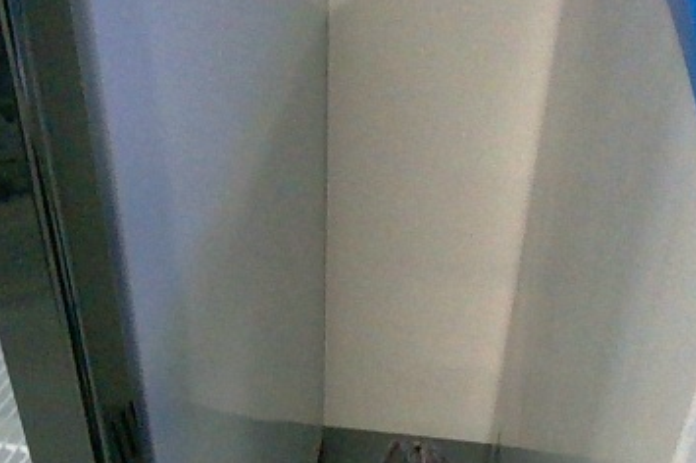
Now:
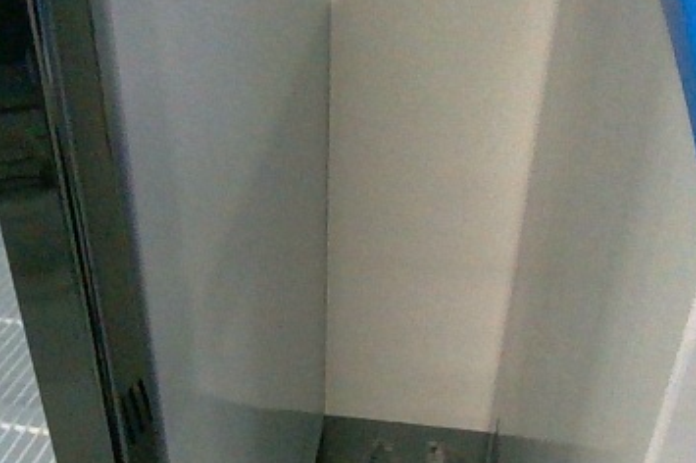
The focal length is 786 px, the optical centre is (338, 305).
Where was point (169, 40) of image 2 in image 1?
[157, 56]
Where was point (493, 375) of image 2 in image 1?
[494, 387]
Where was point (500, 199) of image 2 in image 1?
[502, 209]
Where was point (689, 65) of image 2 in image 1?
out of view
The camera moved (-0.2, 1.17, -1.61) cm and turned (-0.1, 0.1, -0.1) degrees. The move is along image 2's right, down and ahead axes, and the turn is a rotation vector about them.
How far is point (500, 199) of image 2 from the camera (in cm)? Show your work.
In image 1: (502, 209)
Lens distortion: small
Without the rotation = (502, 209) rotated by (0.1, -0.1, 0.1) degrees = (501, 208)
Disparity in y = 208 - 199 = 9 px, too small to triangulate
Depth by eye ~ 86.7 cm
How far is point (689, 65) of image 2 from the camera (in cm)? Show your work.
In image 1: out of view, so can't triangulate
Depth by eye ~ 29.1 cm
